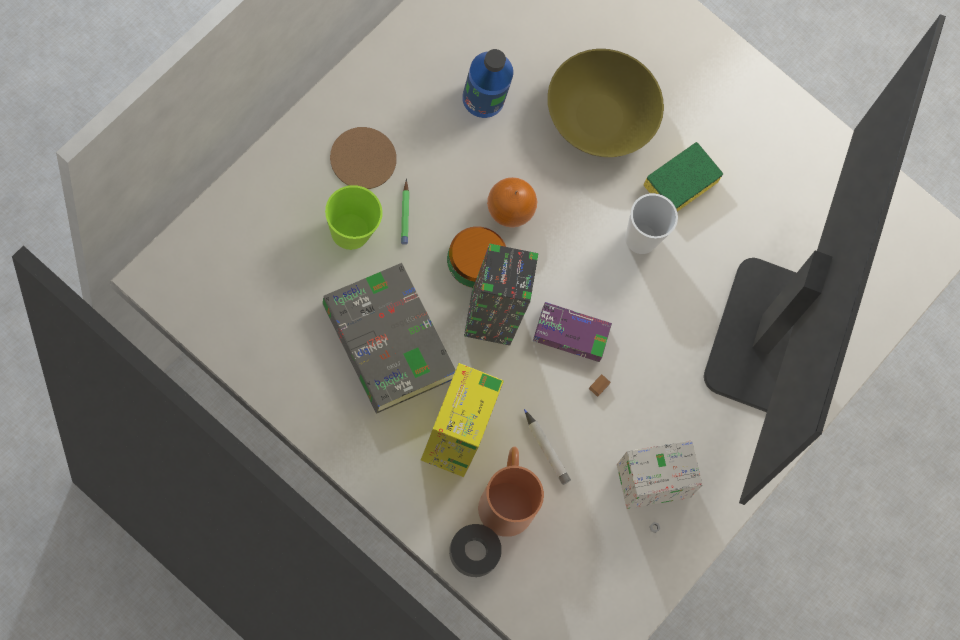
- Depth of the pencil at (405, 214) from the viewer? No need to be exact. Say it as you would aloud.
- two hundred ninety-one centimetres
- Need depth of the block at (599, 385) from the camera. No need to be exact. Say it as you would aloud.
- two hundred eighty-six centimetres
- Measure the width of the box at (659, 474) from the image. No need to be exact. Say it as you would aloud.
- eleven centimetres
